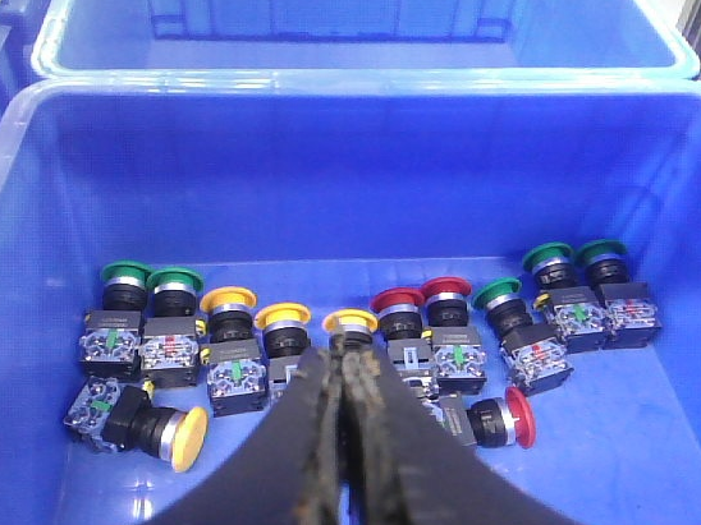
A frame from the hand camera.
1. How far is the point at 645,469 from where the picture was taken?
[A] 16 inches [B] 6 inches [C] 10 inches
[A] 16 inches
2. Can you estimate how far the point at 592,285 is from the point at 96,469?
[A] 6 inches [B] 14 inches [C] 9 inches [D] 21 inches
[B] 14 inches
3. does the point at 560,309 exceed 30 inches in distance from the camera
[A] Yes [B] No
[B] No
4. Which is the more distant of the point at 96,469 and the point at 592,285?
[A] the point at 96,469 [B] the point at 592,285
[B] the point at 592,285
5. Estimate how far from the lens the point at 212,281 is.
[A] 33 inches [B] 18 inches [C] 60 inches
[B] 18 inches
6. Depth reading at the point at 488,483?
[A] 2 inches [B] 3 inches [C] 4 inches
[B] 3 inches
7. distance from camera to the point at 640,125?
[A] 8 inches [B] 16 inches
[B] 16 inches
